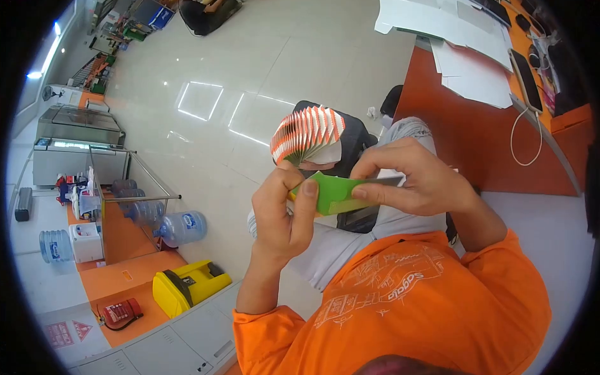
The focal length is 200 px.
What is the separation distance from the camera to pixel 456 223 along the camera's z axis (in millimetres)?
226

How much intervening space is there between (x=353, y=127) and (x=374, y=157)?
544 mm

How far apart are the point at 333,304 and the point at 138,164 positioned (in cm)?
276.6

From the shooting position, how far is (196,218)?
1371 millimetres

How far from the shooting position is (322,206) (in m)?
0.204

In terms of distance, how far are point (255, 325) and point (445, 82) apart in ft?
1.752

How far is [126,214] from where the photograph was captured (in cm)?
131.6

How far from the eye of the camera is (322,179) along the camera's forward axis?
193 millimetres

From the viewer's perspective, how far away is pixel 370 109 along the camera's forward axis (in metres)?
1.057

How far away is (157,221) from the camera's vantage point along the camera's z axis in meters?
1.530

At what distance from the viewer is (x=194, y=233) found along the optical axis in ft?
4.420

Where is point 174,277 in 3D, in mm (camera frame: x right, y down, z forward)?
(-774, 548, 917)

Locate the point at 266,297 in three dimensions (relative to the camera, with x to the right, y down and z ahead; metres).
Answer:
(-0.058, 0.184, 0.286)

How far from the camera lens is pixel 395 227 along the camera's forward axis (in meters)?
0.512

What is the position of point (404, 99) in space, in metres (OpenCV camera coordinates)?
(0.331, -0.281, 0.510)
